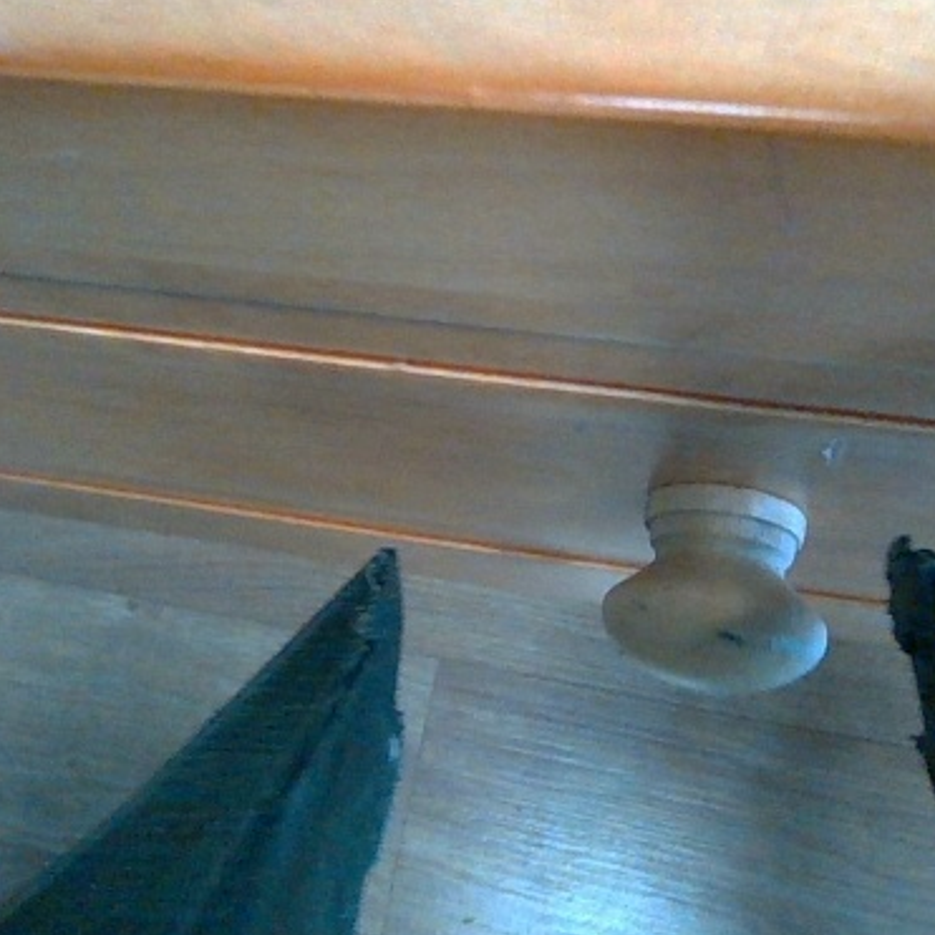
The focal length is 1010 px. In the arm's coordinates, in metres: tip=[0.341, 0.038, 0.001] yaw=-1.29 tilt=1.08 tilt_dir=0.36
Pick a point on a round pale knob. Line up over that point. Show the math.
Round pale knob: pixel (722, 596)
Where the gripper would land: (639, 600)
Error right in the picture ≈ 0.008 m
Error up in the picture ≈ 0.000 m
Picture right, in the arm's axes = (cos(yaw), sin(yaw)) = (cos(-1.29), sin(-1.29)) = (0.277, -0.961)
Picture up, in the arm's axes = (-sin(yaw), cos(yaw)) = (0.961, 0.277)
Move = error right × picture right + error up × picture up = 0.008 × (0.277, -0.961) + 0.000 × (0.961, 0.277) = (0.002, -0.008) m
Target = tip + move = (0.341, 0.038) + (0.002, -0.008) = (0.343, 0.030) m
Distance to move = √(0.002² + (-0.008)²) = 0.008 m
Already lined up (within 0.02 m)? 0.008 < 0.02, so yes
